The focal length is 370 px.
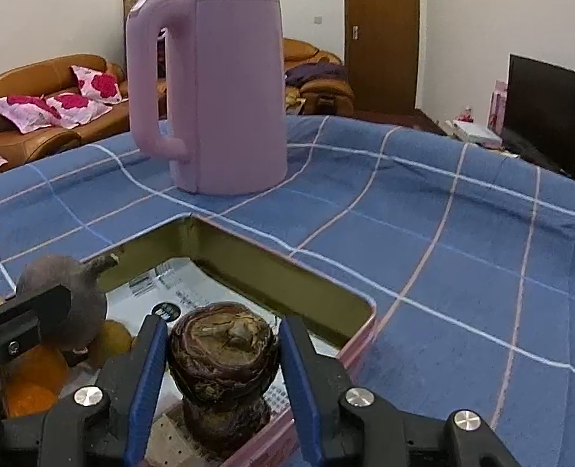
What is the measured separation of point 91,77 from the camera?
8.421 ft

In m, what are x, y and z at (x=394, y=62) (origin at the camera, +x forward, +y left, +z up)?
(3.855, -1.301, 1.934)

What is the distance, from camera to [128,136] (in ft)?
1.514

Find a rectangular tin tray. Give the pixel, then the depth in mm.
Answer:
[336, 290], 192 mm

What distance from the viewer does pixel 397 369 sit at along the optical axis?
197mm

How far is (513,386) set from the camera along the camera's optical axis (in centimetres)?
18.2

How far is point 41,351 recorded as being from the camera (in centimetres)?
14.6

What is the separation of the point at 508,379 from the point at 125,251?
0.255 m

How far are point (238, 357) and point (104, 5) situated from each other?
4456mm

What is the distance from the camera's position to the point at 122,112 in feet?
7.900

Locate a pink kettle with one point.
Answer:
(215, 92)

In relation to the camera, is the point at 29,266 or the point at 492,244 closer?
the point at 29,266

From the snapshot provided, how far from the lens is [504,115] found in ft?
6.074

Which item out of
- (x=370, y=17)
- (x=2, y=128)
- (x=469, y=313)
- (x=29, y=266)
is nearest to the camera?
(x=29, y=266)

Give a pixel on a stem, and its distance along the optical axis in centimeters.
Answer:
[101,264], 15.9 centimeters

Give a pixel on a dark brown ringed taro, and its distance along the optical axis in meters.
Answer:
[221, 357], 0.106 meters

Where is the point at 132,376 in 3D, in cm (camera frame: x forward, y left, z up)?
(8.1, 3.7, -3.6)

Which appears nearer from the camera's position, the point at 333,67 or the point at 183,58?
the point at 183,58

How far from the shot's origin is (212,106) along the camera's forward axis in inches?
13.43

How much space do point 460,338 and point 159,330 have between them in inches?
7.66

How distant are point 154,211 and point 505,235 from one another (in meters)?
0.342
